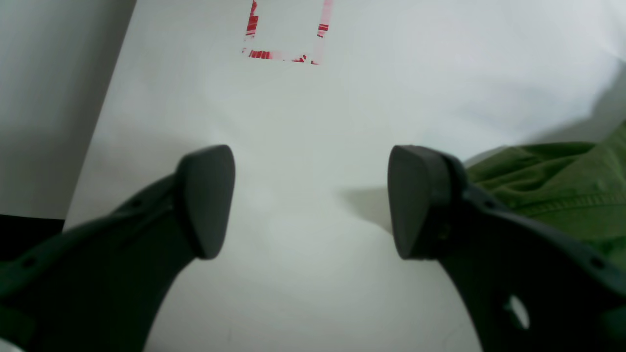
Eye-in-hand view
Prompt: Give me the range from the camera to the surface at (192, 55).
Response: about 27.5 cm

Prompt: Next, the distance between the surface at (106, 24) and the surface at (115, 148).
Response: about 26.2 cm

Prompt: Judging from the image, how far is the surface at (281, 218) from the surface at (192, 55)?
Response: about 19.5 cm

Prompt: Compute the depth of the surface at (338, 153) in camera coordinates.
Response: about 23.6 cm

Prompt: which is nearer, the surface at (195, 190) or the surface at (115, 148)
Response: the surface at (195, 190)

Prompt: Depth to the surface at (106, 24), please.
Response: about 38.9 cm

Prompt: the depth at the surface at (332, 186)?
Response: about 23.2 cm

